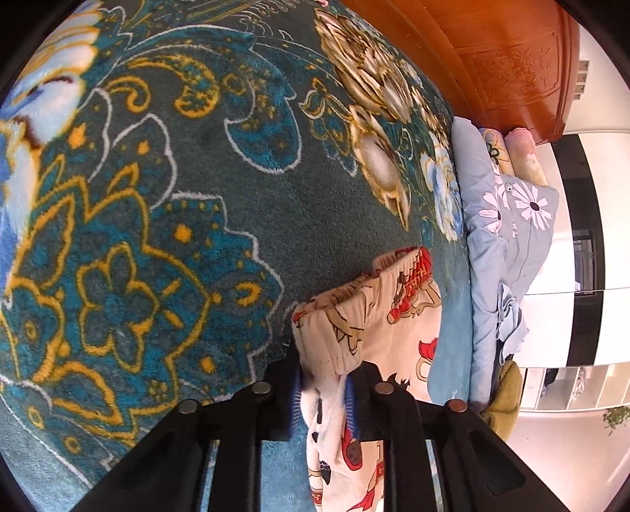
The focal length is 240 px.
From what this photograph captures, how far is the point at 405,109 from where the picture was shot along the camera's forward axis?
0.289 m

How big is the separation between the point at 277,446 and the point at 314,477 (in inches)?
1.34

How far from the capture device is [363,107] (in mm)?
211

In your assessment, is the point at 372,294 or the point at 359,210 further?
the point at 359,210

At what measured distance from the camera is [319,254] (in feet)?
0.476

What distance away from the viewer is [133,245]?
0.074m

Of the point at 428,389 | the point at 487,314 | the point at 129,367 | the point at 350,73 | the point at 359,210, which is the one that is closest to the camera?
the point at 129,367

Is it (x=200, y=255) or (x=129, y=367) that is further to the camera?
(x=200, y=255)

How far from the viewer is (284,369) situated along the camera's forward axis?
0.090 metres

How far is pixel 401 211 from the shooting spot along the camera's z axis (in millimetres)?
235

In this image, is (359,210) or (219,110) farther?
(359,210)

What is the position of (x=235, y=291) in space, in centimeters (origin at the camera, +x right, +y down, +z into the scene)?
(-3.6, 1.6, 10.4)

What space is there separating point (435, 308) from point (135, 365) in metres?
0.195

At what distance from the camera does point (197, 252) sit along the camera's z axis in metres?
0.094

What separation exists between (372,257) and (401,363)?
0.274 feet

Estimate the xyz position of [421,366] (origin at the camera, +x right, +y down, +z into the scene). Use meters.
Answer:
(0.087, 0.088, 0.168)

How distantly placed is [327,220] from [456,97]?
0.785m

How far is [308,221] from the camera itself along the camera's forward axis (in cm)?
14.2

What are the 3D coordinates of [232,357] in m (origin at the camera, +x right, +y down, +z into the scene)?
(-0.037, 0.045, 0.097)

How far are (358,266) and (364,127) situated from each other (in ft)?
0.454

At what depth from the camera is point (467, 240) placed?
1.379ft

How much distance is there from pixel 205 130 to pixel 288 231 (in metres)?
0.071

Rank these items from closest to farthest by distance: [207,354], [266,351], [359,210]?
[207,354] < [266,351] < [359,210]
